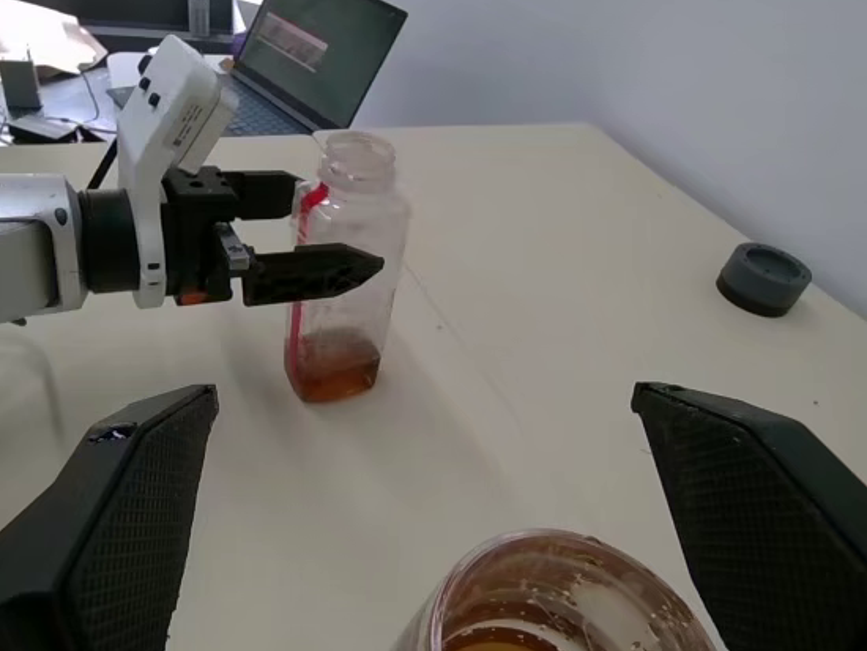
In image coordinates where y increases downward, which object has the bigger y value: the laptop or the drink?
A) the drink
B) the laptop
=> A
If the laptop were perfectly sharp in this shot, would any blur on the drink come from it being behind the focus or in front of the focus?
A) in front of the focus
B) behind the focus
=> A
